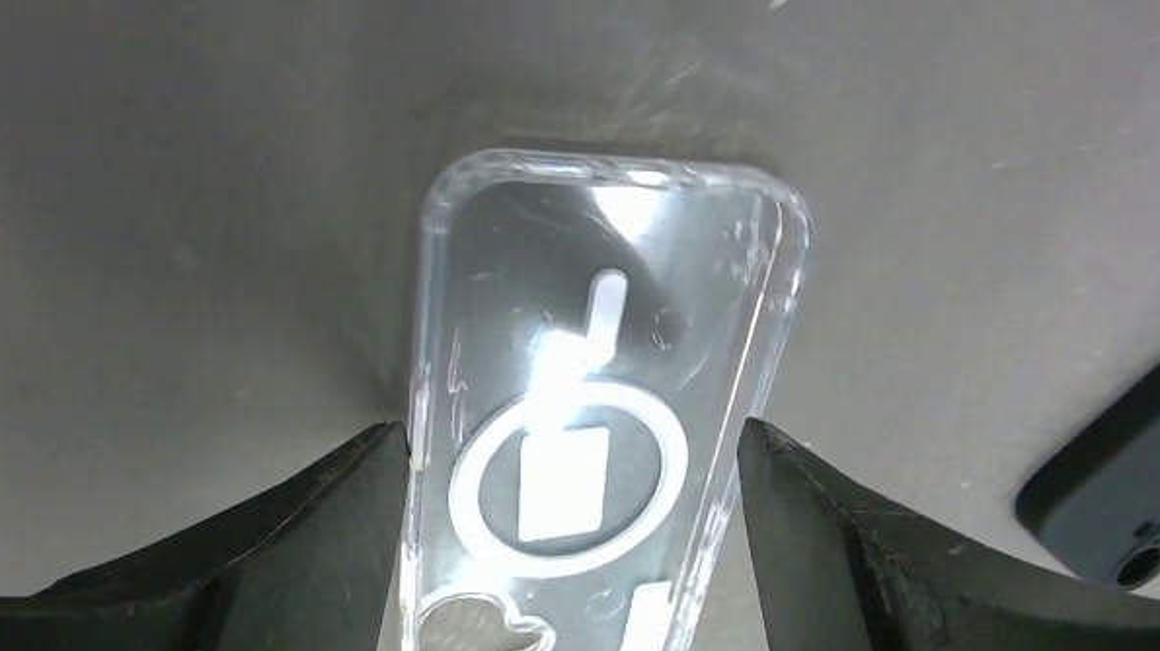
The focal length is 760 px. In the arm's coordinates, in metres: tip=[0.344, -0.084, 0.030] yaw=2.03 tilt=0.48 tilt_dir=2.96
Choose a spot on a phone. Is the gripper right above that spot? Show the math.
Phone: at (1098, 503)
Going straight down, the gripper lands at: (550, 404)
Error right in the image ≈ 0.164 m
Error up in the image ≈ -0.062 m
Image right, in the arm's axes = (cos(yaw), sin(yaw)) = (cos(2.03), sin(2.03)) = (-0.443, 0.896)
Image up, in the arm's axes = (-sin(yaw), cos(yaw)) = (-0.896, -0.443)
Move = error right × image right + error up × image up = 0.164 × (-0.443, 0.896) + (-0.062) × (-0.896, -0.443) = (-0.017, 0.174) m
Target = tip + move = (0.344, -0.084) + (-0.017, 0.174) = (0.327, 0.090) m
Distance to move = √((-0.017)² + 0.174²) = 0.175 m
Lined up (within 0.02 m)? 0.175 ≥ 0.02, so no
